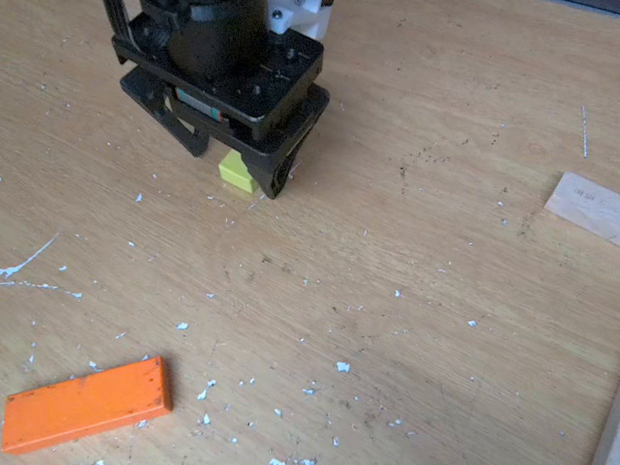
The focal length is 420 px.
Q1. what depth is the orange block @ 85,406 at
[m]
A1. 0.236 metres

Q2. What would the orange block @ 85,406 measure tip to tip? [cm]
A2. 9.4 centimetres

